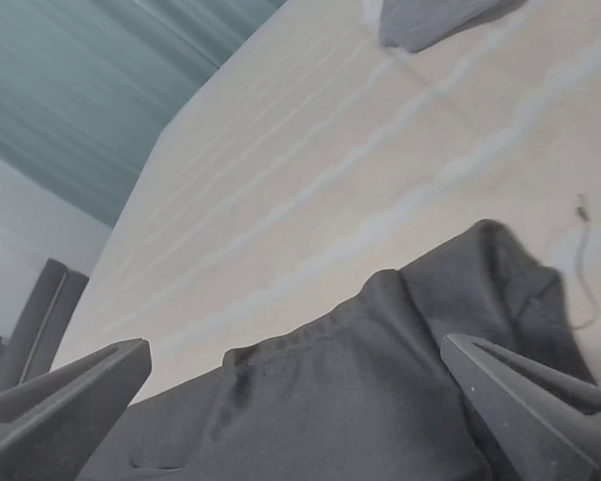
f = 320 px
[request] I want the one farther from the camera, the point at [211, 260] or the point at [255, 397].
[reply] point at [211, 260]
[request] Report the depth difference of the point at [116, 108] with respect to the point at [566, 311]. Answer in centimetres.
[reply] 144.6
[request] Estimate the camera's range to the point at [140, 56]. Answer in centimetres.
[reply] 133.5
